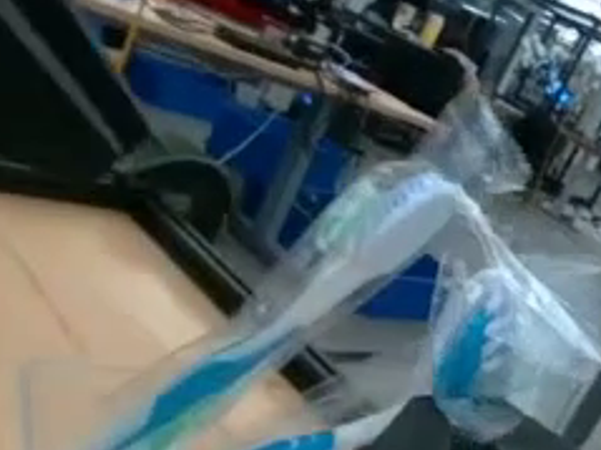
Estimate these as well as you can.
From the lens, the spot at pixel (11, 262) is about 477 mm away.
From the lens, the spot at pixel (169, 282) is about 542 mm away.
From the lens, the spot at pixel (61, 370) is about 395 mm away.
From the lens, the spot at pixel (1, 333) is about 406 mm away.
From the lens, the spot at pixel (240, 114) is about 3383 mm away.
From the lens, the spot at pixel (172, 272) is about 557 mm away.
